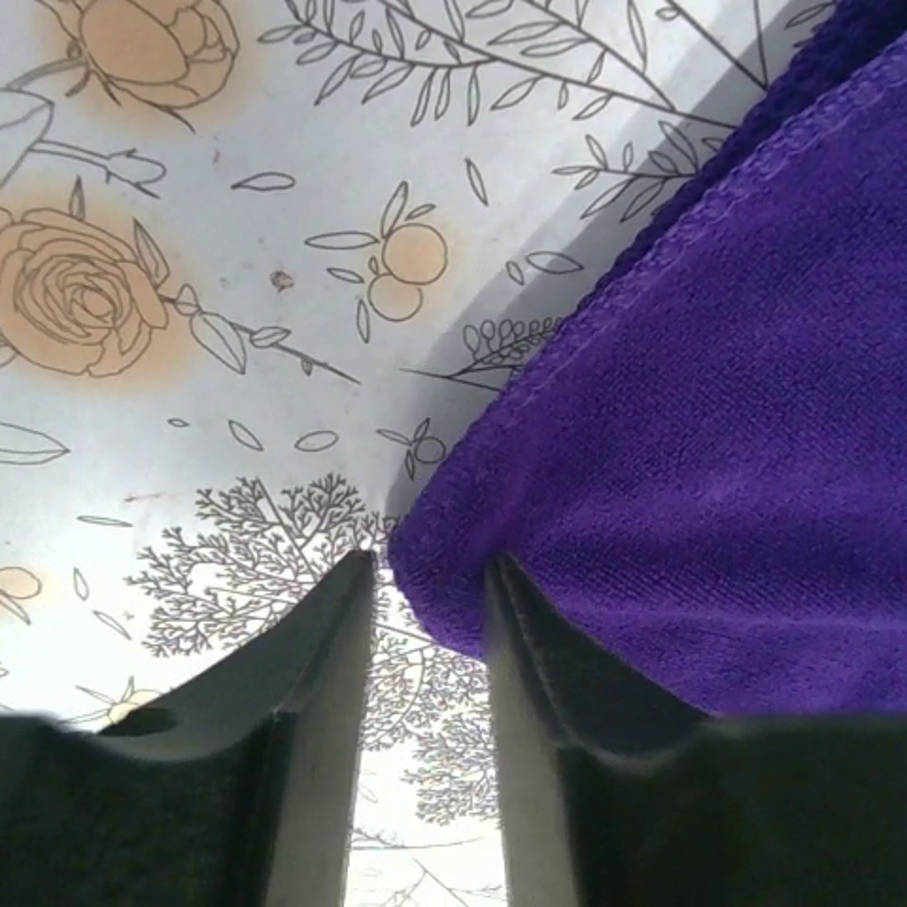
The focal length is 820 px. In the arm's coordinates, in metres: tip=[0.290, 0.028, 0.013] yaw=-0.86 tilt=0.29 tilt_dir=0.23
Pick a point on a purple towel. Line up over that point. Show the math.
Purple towel: pixel (847, 467)
Spot straight below the gripper: (428, 568)
Error right in the picture ≈ 0.078 m
Error up in the picture ≈ 0.015 m
Picture right, in the arm's axes = (cos(yaw), sin(yaw)) = (cos(-0.86), sin(-0.86)) = (0.652, -0.758)
Picture up, in the arm's axes = (-sin(yaw), cos(yaw)) = (0.758, 0.652)
Move = error right · picture right + error up · picture up = 0.078 · (0.652, -0.758) + 0.015 · (0.758, 0.652) = (0.062, -0.049) m
New position = tip + move = (0.290, 0.028) + (0.062, -0.049) = (0.352, -0.021) m
Length of the move = √(0.062² + (-0.049)²) = 0.079 m
Lined up to begin with (within 0.02 m)? 0.079 ≥ 0.02, so no
